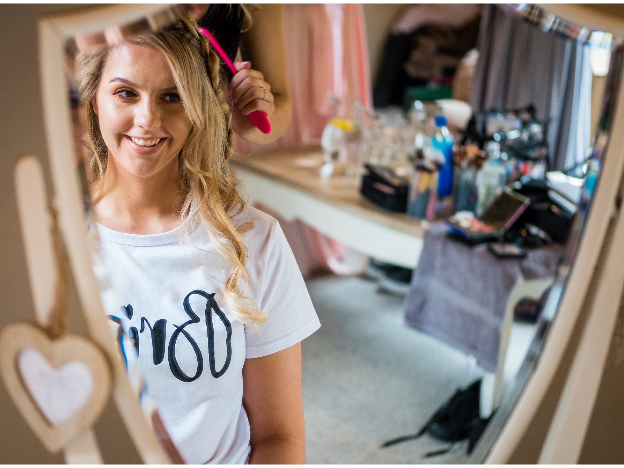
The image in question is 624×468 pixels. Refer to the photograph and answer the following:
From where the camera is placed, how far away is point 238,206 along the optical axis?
0.49 m

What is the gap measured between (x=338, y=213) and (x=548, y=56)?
140 cm

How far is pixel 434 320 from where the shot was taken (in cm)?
164

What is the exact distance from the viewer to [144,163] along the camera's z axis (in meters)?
0.46

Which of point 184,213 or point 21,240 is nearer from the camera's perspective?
point 21,240

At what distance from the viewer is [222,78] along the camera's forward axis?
46 centimetres

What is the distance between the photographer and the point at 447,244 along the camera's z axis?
1.54 meters

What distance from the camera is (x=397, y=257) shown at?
1.66 metres

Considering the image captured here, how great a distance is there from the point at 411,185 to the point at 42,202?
1365 mm

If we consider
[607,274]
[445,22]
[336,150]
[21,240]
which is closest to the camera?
[21,240]

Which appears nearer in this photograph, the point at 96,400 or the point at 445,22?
the point at 96,400

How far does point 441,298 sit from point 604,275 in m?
1.20

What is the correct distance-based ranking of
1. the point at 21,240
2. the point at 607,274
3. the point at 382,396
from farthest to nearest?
the point at 382,396 > the point at 607,274 > the point at 21,240

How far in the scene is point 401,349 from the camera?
1.58 metres

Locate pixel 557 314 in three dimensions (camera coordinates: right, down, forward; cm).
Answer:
(19, 6, 44)

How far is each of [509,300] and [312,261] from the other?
0.82m

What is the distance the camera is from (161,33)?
411 millimetres

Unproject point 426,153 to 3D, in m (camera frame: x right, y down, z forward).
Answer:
(0.36, -0.26, 1.79)

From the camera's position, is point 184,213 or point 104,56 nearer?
point 104,56

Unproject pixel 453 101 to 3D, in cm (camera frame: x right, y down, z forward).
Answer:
(83, -78, 333)

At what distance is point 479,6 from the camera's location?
3.85 meters

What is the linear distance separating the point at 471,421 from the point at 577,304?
1.18 metres

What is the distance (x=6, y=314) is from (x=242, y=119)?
23cm
